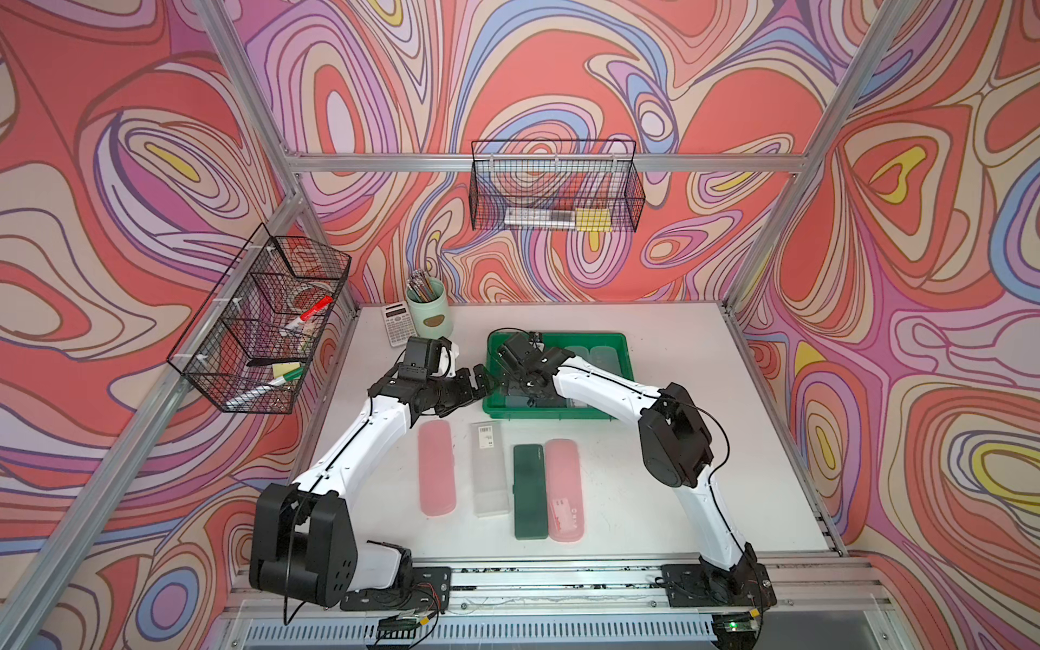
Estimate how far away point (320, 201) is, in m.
0.994
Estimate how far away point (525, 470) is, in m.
0.879
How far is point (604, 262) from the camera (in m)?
1.164
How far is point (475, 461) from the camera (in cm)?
90.8
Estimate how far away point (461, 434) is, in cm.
95.4
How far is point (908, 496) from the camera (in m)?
0.693
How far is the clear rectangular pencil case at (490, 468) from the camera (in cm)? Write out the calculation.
Endpoints: (471, 470), (510, 467)
True size ≈ 9.1 cm
Apparent size = √((510 - 471)² + (470 - 467)²) = 39 px
Focal length ≈ 400 px
Depth = focal length · true size / apparent size = 400 · 9.1 / 39 = 93.3 cm
